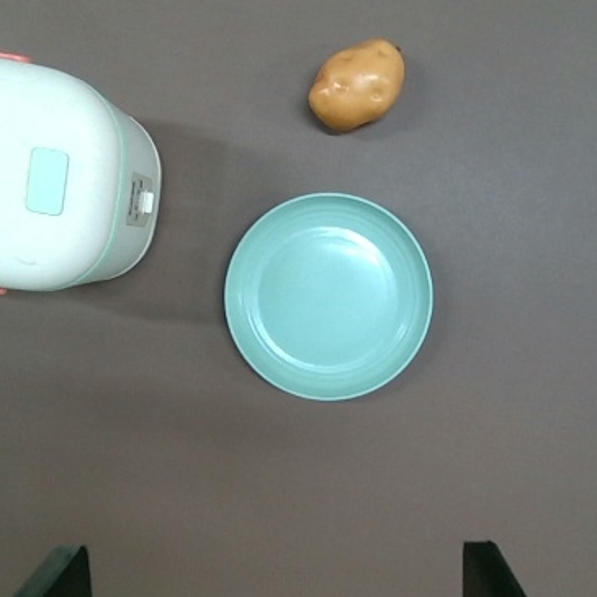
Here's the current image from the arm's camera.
The button at (48, 166): how far in front of the fingers, along the direction the hand points (mm)? Number only.
=> 294
Should you shift left or right to be lined up with the button at (48, 166)?
=> left
To aim at the button at (48, 166), must I shift up or down in what my camera sees?
=> up
